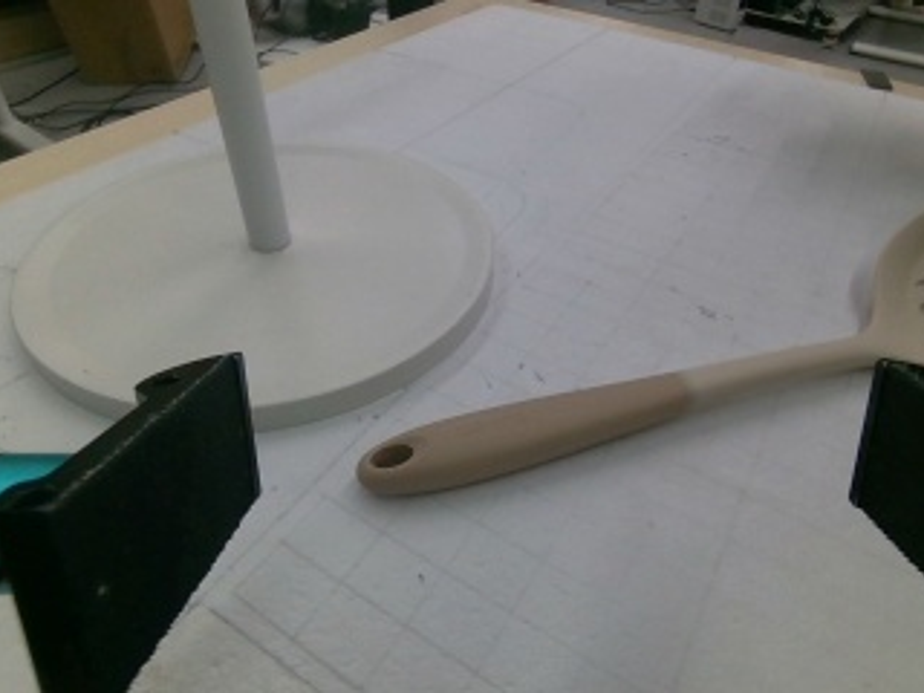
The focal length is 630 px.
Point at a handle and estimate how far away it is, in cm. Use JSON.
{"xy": [489, 443], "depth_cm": 21.0}
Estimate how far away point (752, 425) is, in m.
0.240
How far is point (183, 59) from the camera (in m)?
2.100
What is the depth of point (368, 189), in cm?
33.7
